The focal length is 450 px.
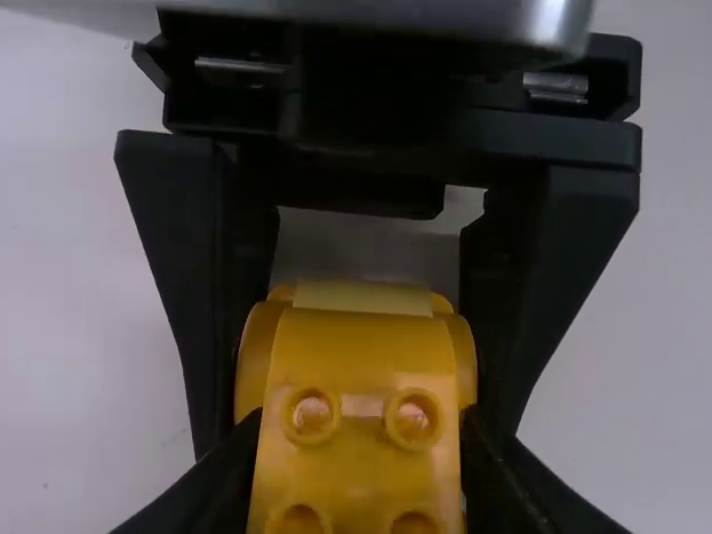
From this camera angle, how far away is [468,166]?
0.086 metres

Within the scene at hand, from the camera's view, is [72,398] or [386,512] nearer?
[386,512]

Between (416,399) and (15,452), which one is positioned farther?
(15,452)

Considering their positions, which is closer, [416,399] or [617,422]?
[416,399]

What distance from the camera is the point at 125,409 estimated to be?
12.5 cm

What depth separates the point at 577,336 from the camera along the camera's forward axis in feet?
0.457

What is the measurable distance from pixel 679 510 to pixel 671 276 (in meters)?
0.074

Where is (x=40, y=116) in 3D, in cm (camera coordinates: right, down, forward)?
(-11.9, -5.7, 16.9)

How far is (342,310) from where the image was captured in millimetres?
96

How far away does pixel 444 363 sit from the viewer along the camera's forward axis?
8.3cm

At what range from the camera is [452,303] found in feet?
0.467

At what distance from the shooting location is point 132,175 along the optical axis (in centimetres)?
8.0

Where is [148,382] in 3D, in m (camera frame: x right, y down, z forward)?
(-0.060, 0.033, 0.129)

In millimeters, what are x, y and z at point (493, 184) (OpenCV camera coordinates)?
(30, -18, 96)

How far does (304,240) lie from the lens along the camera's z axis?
15.0cm

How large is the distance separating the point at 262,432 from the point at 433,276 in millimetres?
86

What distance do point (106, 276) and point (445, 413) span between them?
11.7 cm

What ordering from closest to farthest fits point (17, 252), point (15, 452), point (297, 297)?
point (297, 297) → point (15, 452) → point (17, 252)

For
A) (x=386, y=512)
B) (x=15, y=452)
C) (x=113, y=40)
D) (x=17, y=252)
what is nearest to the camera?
(x=386, y=512)

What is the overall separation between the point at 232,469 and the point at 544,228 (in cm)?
6.7

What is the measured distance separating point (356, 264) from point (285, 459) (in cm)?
8.3

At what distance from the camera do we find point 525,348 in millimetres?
90
